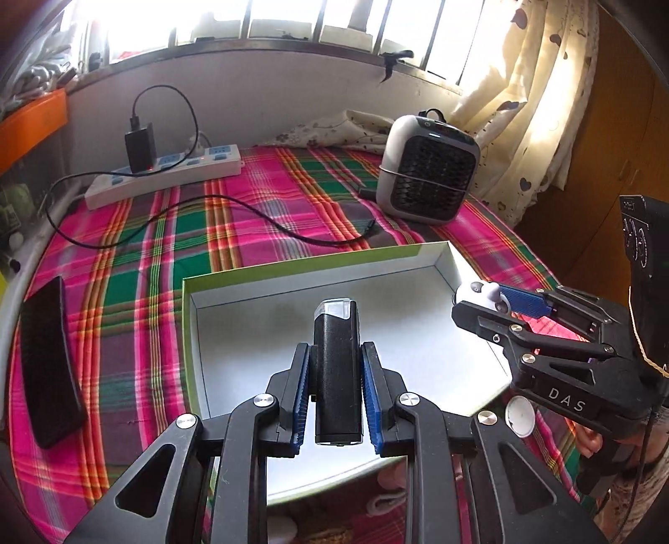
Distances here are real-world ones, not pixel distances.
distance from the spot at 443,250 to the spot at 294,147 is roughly 34 cm
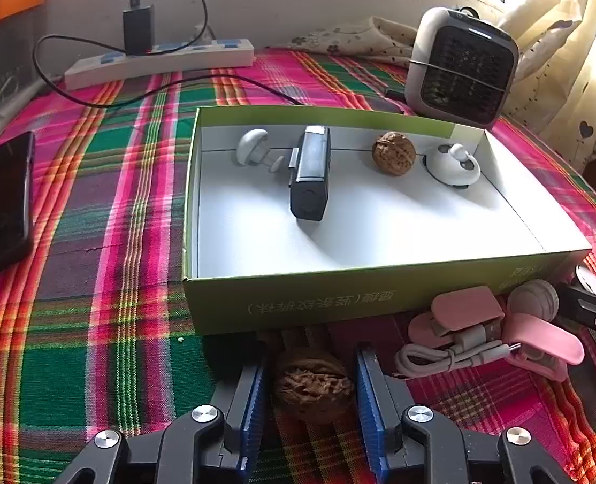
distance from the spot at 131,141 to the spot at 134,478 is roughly 23 cm
